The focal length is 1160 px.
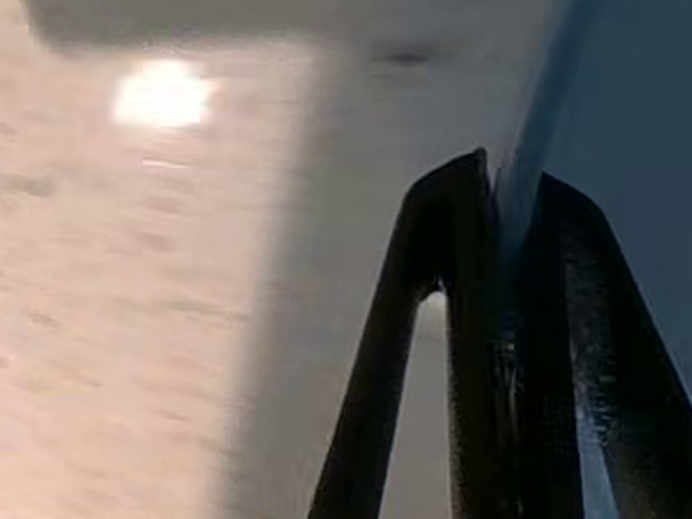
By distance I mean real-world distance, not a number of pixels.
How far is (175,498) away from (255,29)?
71mm

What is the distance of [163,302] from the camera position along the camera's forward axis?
152 mm

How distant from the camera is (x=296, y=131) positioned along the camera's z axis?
0.467 feet

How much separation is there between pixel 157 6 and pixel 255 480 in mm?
72

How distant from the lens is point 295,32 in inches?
5.36

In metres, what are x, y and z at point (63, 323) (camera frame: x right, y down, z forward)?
(-0.037, 0.008, 0.152)

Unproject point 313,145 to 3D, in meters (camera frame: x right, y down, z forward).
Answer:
(-0.004, -0.014, 0.144)

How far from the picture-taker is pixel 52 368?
0.509 feet

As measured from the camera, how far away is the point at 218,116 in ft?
0.46

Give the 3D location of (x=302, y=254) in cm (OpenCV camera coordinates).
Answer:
(-0.5, -0.1, 15.1)

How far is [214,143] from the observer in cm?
14.2

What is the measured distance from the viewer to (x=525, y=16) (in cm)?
13.9

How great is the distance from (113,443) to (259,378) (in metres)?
0.02

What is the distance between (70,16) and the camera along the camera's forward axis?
131mm

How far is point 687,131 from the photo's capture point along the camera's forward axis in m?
0.15
